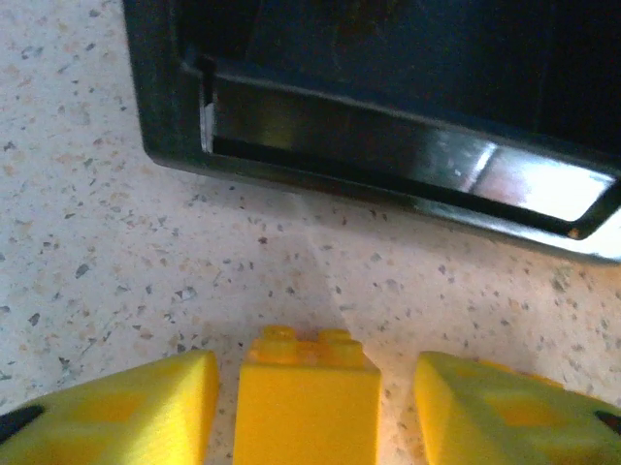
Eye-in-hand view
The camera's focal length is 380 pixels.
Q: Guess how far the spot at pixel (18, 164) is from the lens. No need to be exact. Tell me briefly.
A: Somewhere near 11 centimetres.
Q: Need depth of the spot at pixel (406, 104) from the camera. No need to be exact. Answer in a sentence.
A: Its depth is about 8 centimetres.
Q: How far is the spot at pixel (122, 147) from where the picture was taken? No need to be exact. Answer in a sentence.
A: I'd say 12 centimetres.
